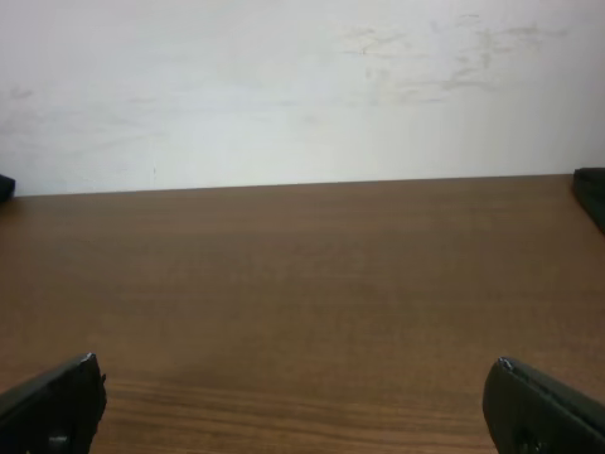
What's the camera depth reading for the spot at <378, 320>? 359 millimetres
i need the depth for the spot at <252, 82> 581 millimetres
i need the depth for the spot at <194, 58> 574 millimetres
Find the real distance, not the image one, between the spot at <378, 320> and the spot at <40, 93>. 619 millimetres
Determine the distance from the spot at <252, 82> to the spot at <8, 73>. 388 millimetres
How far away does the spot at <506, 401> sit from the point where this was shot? 87 millimetres
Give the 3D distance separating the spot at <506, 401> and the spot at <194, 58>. 593 millimetres
